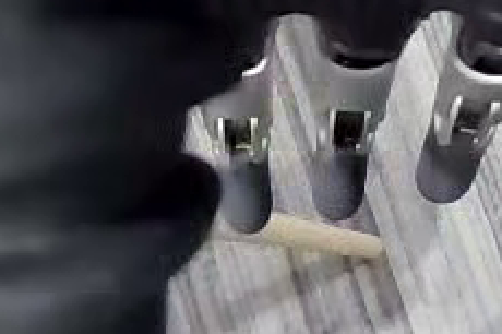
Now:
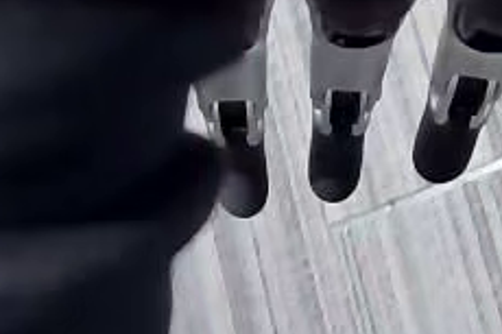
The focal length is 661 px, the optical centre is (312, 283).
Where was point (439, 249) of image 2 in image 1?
out of view
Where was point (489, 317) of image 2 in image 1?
out of view
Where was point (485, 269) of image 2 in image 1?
out of view
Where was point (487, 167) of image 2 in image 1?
out of view
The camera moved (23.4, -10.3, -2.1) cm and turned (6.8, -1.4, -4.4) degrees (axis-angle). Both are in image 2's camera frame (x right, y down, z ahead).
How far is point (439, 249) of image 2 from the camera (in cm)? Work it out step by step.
In image 1: out of view, so can't triangulate
Depth ≈ 57.3 cm
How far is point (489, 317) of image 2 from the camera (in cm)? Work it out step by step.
In image 1: out of view, so can't triangulate
Depth ≈ 54.9 cm
